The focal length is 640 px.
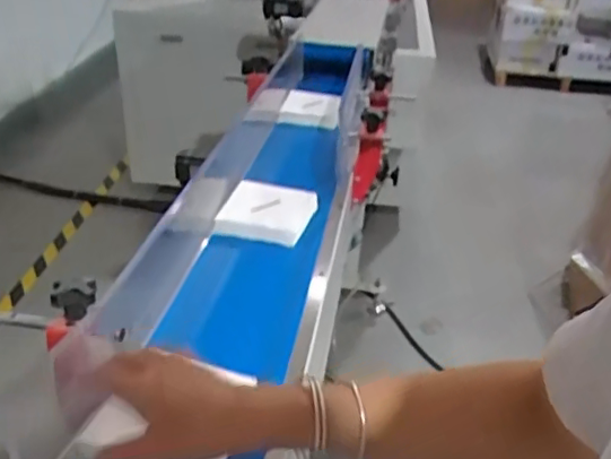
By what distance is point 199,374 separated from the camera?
0.498 metres

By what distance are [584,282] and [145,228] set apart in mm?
1739

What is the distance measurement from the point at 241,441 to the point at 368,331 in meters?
1.709

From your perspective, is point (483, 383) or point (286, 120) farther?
point (286, 120)

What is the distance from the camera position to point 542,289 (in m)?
2.120

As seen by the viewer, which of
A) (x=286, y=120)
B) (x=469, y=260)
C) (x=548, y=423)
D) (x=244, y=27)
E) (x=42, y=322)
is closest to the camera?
(x=548, y=423)

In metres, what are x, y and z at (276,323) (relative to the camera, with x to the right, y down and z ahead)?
(-0.039, 0.125, 0.852)

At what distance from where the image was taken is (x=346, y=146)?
1065 mm

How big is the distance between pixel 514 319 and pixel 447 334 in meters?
0.220

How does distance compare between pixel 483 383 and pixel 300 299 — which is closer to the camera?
pixel 483 383

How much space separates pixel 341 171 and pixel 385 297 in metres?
1.161

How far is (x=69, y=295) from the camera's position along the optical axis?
592 mm

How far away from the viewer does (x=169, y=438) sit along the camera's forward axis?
432mm

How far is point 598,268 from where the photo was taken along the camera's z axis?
1.779 meters

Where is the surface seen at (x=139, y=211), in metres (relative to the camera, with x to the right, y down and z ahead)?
(-0.708, -0.075, 2.741)

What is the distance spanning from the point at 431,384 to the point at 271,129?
0.844 m

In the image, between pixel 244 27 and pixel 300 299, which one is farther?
pixel 244 27

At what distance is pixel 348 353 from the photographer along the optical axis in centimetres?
207.3

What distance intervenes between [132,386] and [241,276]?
1.143 feet

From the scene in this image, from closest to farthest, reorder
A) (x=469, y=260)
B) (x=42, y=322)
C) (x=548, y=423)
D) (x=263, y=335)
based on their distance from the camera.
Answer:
(x=548, y=423)
(x=42, y=322)
(x=263, y=335)
(x=469, y=260)

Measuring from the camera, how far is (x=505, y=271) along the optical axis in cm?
207.2

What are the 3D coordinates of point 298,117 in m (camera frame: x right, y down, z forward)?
(-0.013, -0.218, 1.249)

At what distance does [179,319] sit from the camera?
29.62 inches
